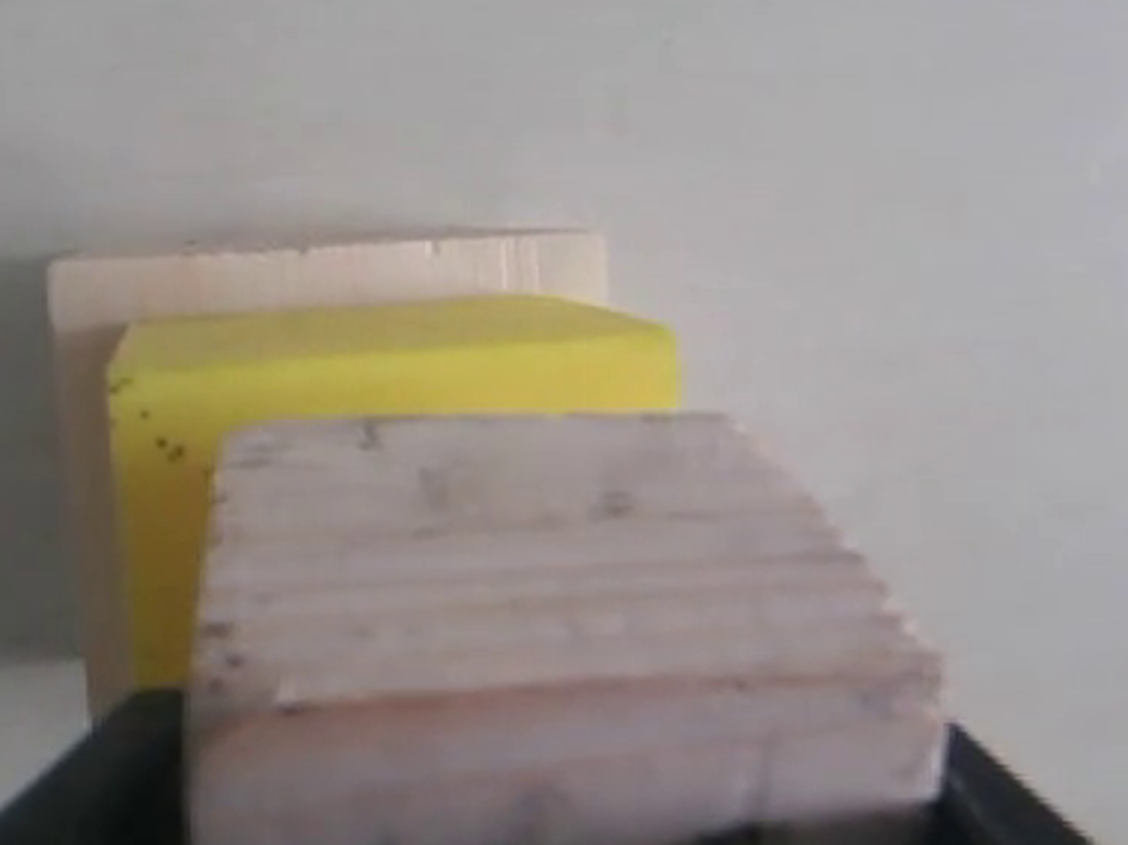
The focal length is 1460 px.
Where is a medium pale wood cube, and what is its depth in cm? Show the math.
Pixel: (569, 724)
Endpoints: (188, 807), (930, 798)
Apparent span = √((930 − 188)² + (807 − 798)²) = 742 px
Actual span ≈ 4.8 cm
Distance = focal length × actual span ÷ apparent span = 1460 × 4.8 ÷ 742 = 9.4 cm
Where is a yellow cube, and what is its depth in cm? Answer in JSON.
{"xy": [203, 376], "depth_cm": 14.9}
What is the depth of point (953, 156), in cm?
31.9
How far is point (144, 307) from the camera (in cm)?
20.3
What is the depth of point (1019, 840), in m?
0.092
